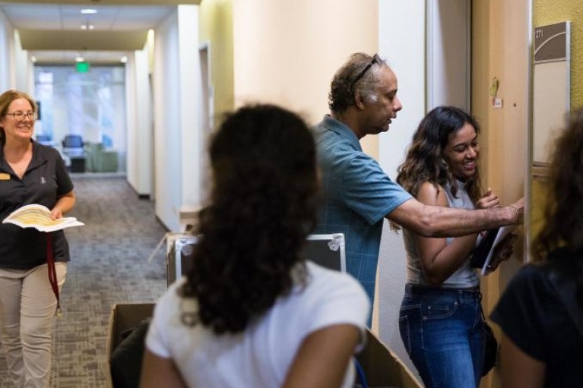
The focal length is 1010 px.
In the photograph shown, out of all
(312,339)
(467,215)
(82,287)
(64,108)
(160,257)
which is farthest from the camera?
(64,108)

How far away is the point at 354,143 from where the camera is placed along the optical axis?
107 inches

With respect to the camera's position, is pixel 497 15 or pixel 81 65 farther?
pixel 81 65

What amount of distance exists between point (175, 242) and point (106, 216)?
503 inches

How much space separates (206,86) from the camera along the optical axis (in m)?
10.9

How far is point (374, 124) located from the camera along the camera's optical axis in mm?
2751

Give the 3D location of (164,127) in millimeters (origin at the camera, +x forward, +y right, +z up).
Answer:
(13876, -1734, 913)

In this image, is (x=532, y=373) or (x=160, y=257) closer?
(x=532, y=373)

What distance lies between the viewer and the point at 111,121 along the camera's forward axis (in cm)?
2853

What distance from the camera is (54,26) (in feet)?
49.3

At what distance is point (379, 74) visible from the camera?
2700 mm

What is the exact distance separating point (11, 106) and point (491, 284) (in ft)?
7.14

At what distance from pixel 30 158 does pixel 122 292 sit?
12.4 ft

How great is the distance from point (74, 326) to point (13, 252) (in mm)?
2729

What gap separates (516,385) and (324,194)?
413 millimetres

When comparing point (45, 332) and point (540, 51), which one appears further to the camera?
point (45, 332)

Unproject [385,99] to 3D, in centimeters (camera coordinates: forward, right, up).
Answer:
(273, 25, 25)

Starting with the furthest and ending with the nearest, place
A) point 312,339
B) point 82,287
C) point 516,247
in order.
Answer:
1. point 82,287
2. point 516,247
3. point 312,339

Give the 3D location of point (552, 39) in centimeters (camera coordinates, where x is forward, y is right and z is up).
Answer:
(267, 70, 41)

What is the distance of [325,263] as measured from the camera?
7.72 ft

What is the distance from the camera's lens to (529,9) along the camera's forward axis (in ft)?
9.28

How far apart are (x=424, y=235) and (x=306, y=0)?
9.40 ft

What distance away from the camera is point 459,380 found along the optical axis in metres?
2.86
